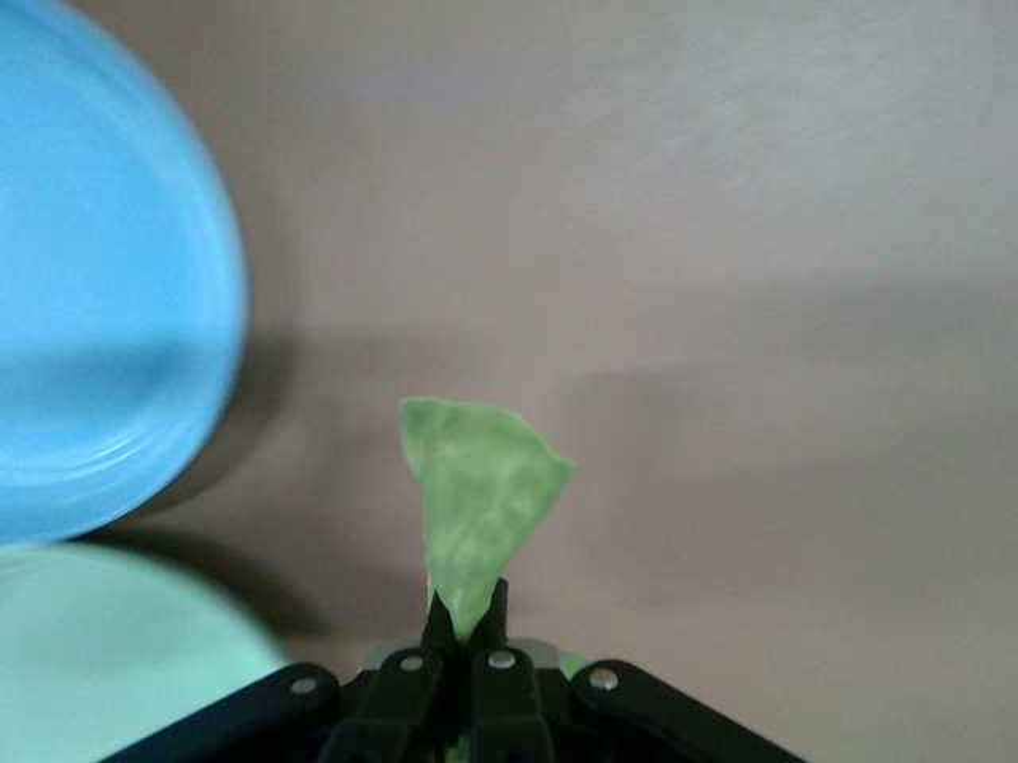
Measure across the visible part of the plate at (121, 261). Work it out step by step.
True size ≈ 17.0 cm
Edge pixels: (122, 48), (122, 514)
Size in the image = 514 - 48 = 466 px
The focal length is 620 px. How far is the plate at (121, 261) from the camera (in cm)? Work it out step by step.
Depth = focal length · true size / size in the image = 620 · 17.0 / 466 = 22.6 cm
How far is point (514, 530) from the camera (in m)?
0.144
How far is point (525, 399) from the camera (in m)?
0.255
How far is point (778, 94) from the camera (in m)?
0.230
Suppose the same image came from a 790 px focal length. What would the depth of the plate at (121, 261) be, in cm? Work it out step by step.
Depth = focal length · true size / size in the image = 790 · 17.0 / 466 = 28.8 cm
